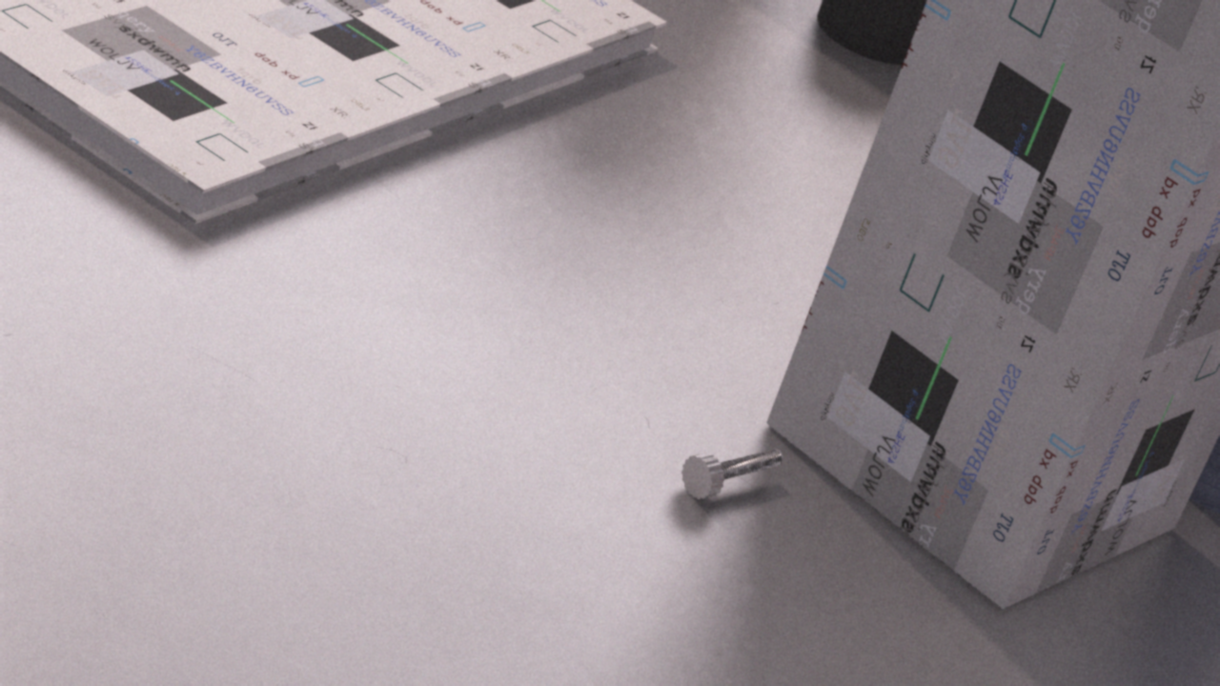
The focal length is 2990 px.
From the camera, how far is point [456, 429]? 64.1 centimeters
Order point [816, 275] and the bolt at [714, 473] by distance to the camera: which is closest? The bolt at [714, 473]
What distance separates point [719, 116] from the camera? 80.0 centimeters
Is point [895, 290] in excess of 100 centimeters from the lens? No
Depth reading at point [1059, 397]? 62.0 centimeters
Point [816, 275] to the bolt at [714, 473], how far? 11.5 centimeters
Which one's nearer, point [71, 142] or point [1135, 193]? Point [1135, 193]
